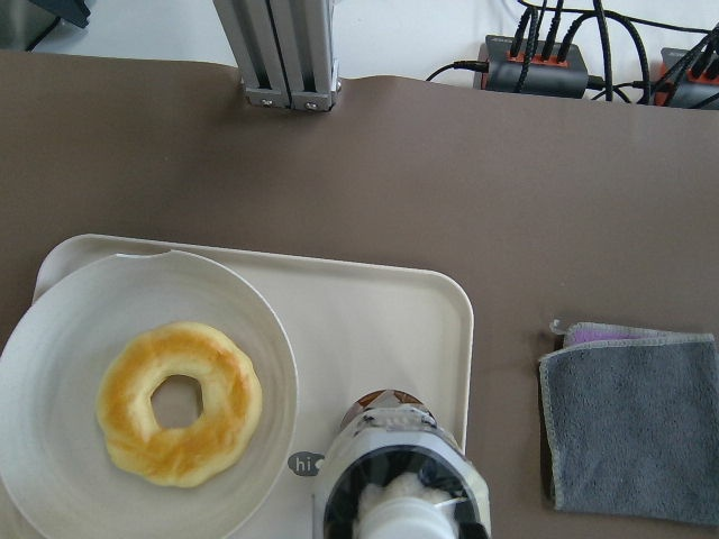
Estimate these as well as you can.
Input: Where along the depth axis is the surface at (462, 522), counting from the camera?
Output: 7.0in.
Input: The surface at (692, 87) closer than the surface at (381, 257)?
Output: No.
Input: Depth-wise, which is further back, the surface at (592, 96) or the surface at (245, 343)?
Output: The surface at (592, 96).
Input: Distance between the surface at (245, 343) and the surface at (381, 257) please
Output: 4.5in.
Input: Is the surface at (685, 188) more than 20in from where the picture was taken?
Output: No.
Input: Estimate the real-world distance between the surface at (592, 96) and the surface at (685, 188).
Output: 5.7in.
Input: What distance is the surface at (214, 183) from the camera at?
Output: 15.3in.
Input: Can you measure the surface at (462, 522) to the surface at (214, 183)?
Output: 11.7in.
